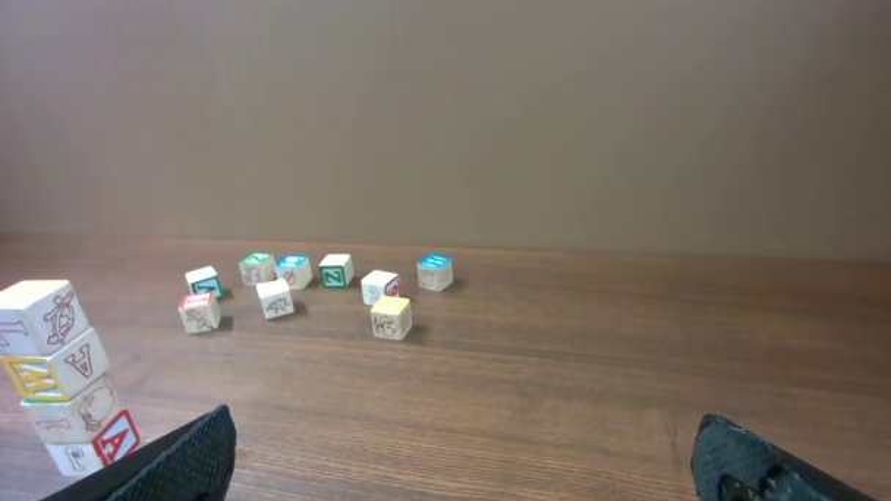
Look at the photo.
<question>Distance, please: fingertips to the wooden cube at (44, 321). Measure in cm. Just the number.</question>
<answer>26.9</answer>
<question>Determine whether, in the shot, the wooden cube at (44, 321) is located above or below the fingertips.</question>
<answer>above</answer>
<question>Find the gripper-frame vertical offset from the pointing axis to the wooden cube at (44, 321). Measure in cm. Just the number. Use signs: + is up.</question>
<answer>-6.0</answer>
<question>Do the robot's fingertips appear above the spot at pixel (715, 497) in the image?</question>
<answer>yes</answer>
